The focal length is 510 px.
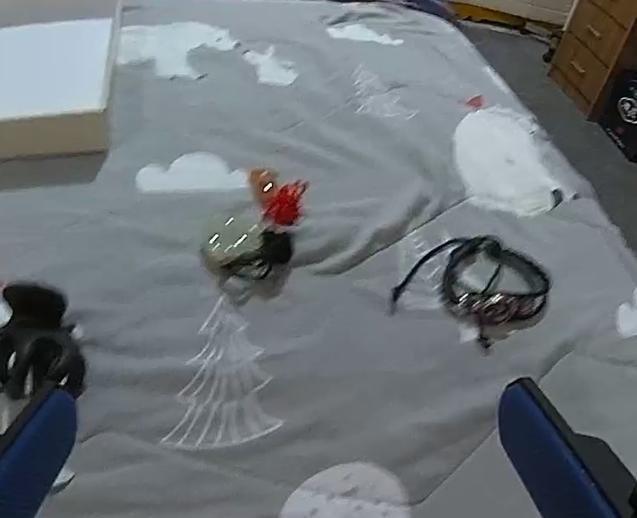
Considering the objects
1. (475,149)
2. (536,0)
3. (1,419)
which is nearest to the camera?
(1,419)

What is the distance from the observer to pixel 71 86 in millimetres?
356

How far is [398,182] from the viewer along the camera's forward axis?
348 millimetres

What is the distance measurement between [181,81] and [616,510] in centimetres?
39.5

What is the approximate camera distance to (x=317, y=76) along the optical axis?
0.41 metres

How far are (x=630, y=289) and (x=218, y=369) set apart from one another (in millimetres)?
285

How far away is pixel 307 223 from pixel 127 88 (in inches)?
7.45

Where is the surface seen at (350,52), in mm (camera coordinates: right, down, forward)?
(32, -191, 452)

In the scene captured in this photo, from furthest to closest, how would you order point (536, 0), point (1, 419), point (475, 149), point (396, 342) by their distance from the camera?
point (536, 0) > point (475, 149) > point (396, 342) > point (1, 419)

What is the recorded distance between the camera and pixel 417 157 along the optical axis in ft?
1.20

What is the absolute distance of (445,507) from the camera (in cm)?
21.2

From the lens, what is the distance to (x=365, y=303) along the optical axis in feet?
0.92

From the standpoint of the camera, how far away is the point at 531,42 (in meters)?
2.56

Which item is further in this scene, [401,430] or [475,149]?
[475,149]

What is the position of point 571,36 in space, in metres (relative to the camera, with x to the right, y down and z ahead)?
(1.247, -1.053, 2.109)

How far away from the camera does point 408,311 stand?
281 mm

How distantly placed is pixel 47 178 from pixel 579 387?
0.35 meters

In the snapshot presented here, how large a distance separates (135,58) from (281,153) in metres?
0.17

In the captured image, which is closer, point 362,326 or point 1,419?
point 1,419

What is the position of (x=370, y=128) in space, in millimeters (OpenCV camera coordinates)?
(40, -98, 379)

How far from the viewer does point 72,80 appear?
361 mm

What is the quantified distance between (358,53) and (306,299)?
284 millimetres

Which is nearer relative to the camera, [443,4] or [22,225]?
[22,225]
